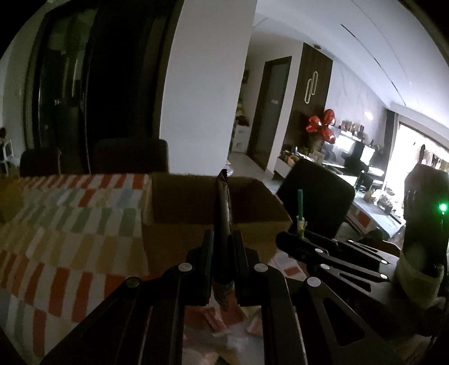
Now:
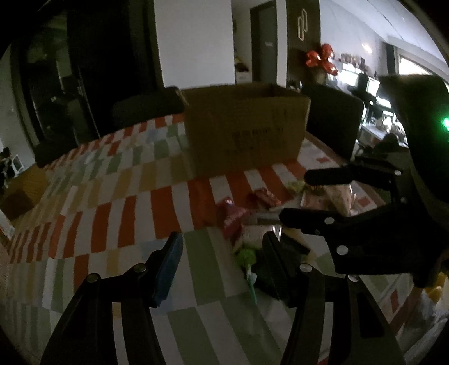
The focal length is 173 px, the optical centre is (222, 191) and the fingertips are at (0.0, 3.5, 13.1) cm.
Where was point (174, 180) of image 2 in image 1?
[129, 271]
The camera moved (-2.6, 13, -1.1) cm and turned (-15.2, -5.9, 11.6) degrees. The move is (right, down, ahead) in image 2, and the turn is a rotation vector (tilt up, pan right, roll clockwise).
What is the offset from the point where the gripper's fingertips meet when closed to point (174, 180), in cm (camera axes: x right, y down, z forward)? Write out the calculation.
Match in image 1: (129, 271)
Lens distortion: too large to triangulate
Depth by eye ≈ 34.2 cm
Right of the camera ≈ -9.7 cm
Down from the camera ≈ -2.1 cm
Offset = (right, down, depth) − fingertips = (-9.7, -2.1, 34.2) − (0.0, 3.5, 13.1) = (-9.7, -5.6, 21.1) cm
Between the fingers? no
